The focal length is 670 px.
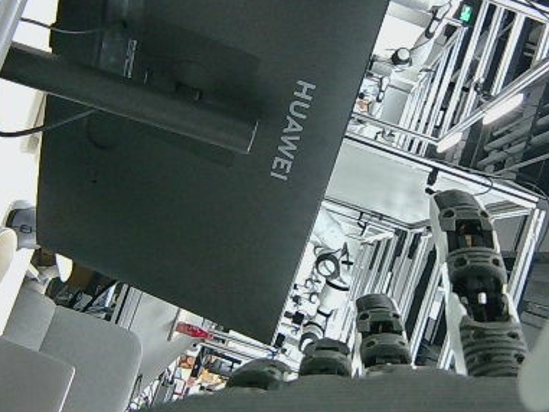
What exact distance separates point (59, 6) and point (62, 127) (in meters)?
0.127

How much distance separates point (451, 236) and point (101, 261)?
659 millimetres

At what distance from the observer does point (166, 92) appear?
61.7 centimetres

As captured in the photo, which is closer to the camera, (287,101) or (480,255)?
(480,255)

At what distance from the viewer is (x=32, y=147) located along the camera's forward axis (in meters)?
1.012

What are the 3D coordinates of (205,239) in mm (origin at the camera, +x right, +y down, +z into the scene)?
(-75, 37, 743)

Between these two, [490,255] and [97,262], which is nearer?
[490,255]

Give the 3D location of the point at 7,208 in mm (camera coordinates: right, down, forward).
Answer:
(-381, 3, 1001)

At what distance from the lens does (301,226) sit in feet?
2.309

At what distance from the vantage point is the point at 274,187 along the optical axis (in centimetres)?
69.2

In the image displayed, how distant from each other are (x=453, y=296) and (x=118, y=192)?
0.606 m

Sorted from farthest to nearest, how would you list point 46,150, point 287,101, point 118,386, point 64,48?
1. point 118,386
2. point 46,150
3. point 64,48
4. point 287,101

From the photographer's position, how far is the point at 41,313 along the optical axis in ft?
5.599

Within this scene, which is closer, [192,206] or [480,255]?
[480,255]

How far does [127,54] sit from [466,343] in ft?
1.900

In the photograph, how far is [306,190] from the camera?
68.5 centimetres

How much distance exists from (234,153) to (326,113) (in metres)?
0.106

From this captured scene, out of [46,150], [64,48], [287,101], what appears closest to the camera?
[287,101]

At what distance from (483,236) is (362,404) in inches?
4.68

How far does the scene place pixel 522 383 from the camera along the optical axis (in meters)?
0.078

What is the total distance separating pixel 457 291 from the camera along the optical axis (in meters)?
0.189

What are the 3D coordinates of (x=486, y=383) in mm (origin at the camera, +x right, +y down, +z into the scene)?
(30, 26, 94)

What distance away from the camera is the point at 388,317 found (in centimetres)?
23.8
